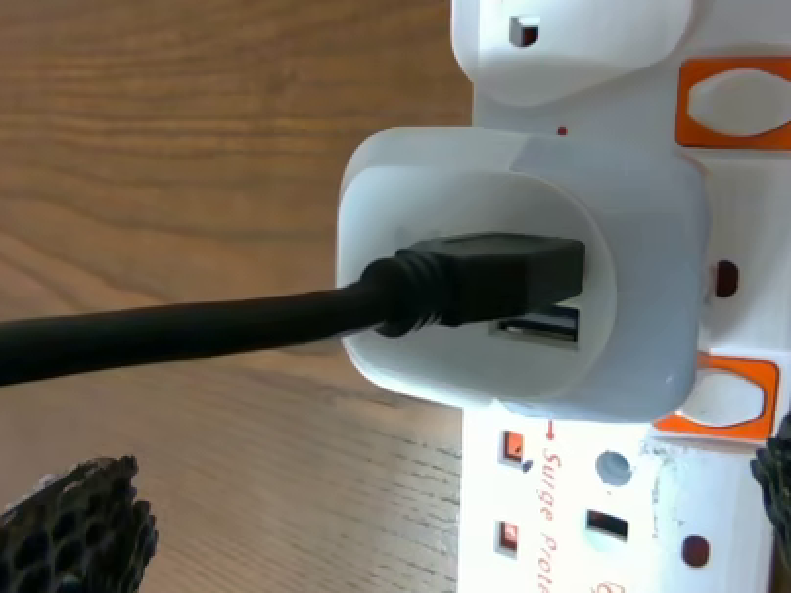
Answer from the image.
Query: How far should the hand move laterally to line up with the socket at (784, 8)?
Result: right by 2.3 inches
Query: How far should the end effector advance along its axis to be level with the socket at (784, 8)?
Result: 1.6 inches
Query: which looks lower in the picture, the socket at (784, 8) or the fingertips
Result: the fingertips
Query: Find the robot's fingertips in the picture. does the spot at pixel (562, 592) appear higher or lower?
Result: lower
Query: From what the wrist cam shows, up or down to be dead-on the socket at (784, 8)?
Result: up
